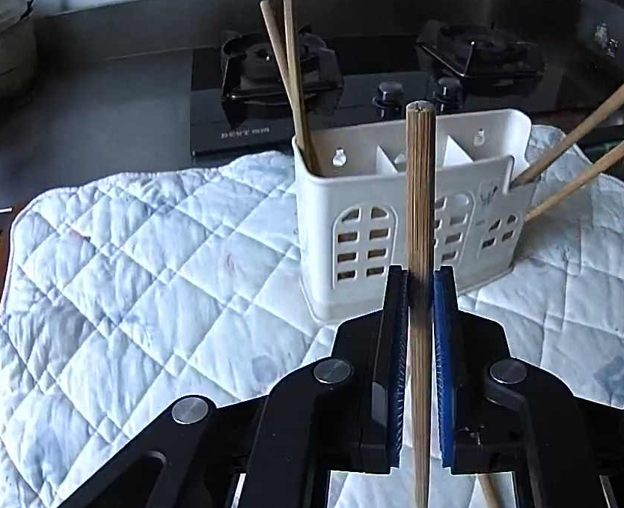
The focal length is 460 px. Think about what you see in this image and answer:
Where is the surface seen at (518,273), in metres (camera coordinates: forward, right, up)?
(0.404, 0.191, -0.023)

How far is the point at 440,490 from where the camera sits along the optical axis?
0.878 ft

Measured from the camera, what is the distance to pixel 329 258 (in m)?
0.33

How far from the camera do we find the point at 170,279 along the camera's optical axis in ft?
1.35

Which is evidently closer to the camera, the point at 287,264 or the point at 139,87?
the point at 287,264

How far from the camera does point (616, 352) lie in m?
0.33

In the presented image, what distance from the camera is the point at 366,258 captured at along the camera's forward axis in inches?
13.08

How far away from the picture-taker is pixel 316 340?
1.195 feet

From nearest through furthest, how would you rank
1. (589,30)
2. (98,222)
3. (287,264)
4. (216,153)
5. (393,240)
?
1. (393,240)
2. (287,264)
3. (98,222)
4. (216,153)
5. (589,30)

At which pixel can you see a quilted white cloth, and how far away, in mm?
[156,279], 413 mm

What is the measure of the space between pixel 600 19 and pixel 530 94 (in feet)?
1.01

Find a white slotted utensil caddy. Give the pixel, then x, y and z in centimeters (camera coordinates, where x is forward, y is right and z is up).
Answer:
(390, 210), at (30.3, 5.2, 2.9)

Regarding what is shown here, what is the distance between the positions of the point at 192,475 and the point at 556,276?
16.43 inches

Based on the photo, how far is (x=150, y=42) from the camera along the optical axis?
883 mm

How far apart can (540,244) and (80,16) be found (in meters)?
0.95

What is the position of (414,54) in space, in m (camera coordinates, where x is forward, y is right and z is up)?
(0.878, 0.206, 0.413)

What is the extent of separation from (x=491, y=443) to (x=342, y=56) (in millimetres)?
895

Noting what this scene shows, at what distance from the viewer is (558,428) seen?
6.1 centimetres

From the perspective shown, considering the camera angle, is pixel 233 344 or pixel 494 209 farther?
pixel 233 344
